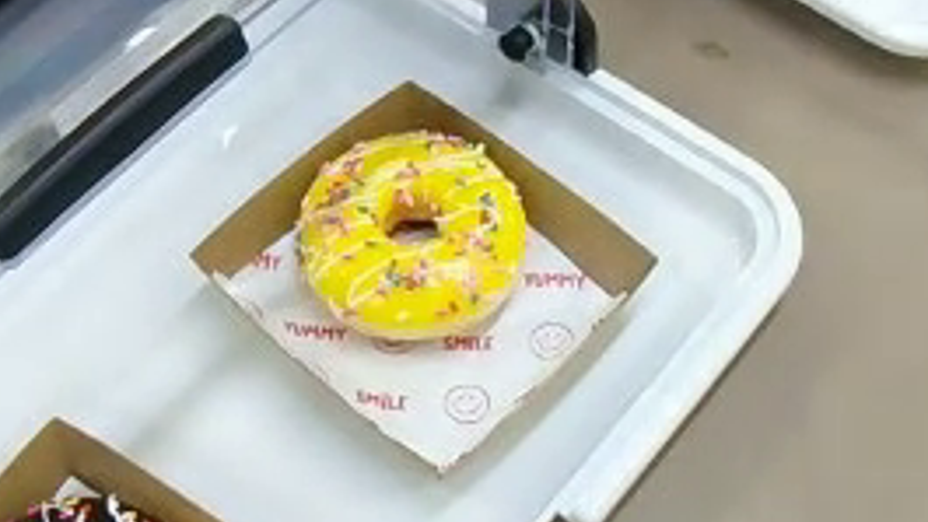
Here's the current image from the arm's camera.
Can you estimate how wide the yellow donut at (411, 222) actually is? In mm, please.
I'd put it at 90 millimetres.
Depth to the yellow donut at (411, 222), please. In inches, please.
It's about 20.4 inches away.
